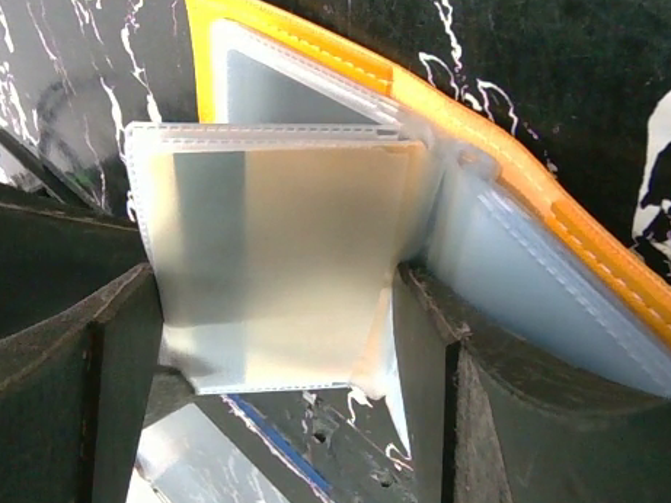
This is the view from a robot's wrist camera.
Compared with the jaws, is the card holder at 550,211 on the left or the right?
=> right
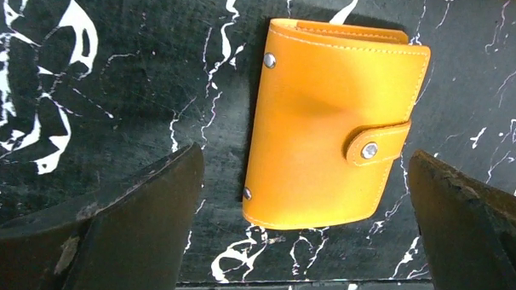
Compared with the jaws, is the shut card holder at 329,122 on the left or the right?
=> right
